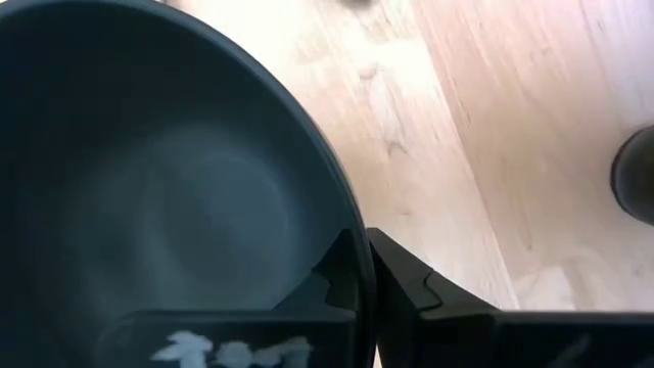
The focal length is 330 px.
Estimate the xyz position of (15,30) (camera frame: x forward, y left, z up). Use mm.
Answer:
(86, 82, 41)

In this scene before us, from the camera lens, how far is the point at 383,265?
0.257 ft

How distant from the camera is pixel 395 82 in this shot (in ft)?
0.703

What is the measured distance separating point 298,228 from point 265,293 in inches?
1.24

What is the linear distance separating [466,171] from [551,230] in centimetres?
6.9

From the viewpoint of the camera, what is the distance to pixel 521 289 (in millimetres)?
221

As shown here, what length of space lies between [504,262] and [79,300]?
0.234 metres

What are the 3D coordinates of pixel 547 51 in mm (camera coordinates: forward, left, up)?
(208, -140, 85)

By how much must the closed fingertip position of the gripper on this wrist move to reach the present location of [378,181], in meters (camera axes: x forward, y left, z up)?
(0.111, -0.023, 0.021)

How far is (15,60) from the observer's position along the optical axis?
0.304ft

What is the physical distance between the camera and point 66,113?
11.0cm

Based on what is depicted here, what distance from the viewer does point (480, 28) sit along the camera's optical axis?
209 mm

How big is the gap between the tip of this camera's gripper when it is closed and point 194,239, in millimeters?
69

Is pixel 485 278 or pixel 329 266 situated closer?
pixel 329 266

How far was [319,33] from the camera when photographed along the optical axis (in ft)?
0.703

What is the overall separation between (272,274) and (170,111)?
7.1 cm

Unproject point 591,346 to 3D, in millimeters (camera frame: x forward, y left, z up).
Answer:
(35, -28, -17)

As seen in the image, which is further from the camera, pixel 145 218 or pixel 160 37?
pixel 145 218

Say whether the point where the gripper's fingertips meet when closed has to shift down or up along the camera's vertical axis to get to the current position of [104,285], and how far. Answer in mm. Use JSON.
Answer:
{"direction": "down", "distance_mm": 21}

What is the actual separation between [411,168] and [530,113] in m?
0.084

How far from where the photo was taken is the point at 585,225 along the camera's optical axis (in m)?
0.216

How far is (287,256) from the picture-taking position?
0.418ft

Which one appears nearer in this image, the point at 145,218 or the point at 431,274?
the point at 431,274

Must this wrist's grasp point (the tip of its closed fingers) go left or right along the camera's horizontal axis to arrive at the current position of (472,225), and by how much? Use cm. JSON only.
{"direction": "right", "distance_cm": 8.6}

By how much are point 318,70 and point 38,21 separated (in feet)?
0.497

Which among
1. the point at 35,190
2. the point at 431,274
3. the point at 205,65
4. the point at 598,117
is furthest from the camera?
the point at 598,117

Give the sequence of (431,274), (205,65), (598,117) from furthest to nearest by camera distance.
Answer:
(598,117)
(205,65)
(431,274)
